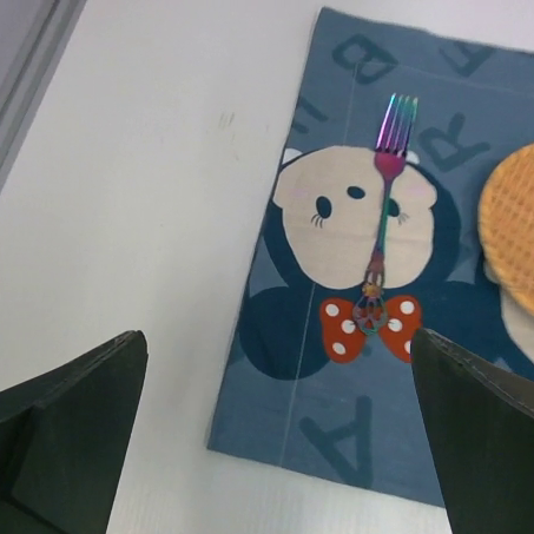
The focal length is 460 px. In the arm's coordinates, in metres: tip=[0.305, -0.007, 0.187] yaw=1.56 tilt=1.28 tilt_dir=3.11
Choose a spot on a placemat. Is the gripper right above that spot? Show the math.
Placemat: pixel (303, 409)
Spot straight below the gripper: (267, 414)
Gap right in the picture: about 0.024 m
Gap up in the picture: about 0.003 m
Picture right, in the arm's axes = (cos(yaw), sin(yaw)) = (cos(1.56), sin(1.56)) = (0.011, 1.000)
Picture up, in the arm's axes = (-sin(yaw), cos(yaw)) = (-1.000, 0.011)
Move = gap right * picture right + gap up * picture up = 0.024 * (0.011, 1.000) + 0.003 * (-1.000, 0.011) = (-0.003, 0.024) m
Target = tip + move = (0.305, -0.007) + (-0.003, 0.024) = (0.302, 0.017) m
Length of the move = sqrt((-0.003)^2 + 0.024^2) = 0.024 m
Lined up (within 0.02 m)? 0.024 >= 0.02, so no
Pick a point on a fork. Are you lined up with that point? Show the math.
Fork: pixel (370, 317)
Spot straight below the gripper: (267, 414)
Gap right in the picture: about 0.074 m
Gap up in the picture: about 0.068 m
Picture right, in the arm's axes = (cos(yaw), sin(yaw)) = (cos(1.56), sin(1.56)) = (0.011, 1.000)
Picture up, in the arm's axes = (-sin(yaw), cos(yaw)) = (-1.000, 0.011)
Move = gap right * picture right + gap up * picture up = 0.074 * (0.011, 1.000) + 0.068 * (-1.000, 0.011) = (-0.067, 0.075) m
Target = tip + move = (0.305, -0.007) + (-0.067, 0.075) = (0.238, 0.068) m
Length of the move = sqrt((-0.067)^2 + 0.075^2) = 0.101 m
Lined up (within 0.02 m)? 0.101 >= 0.02, so no
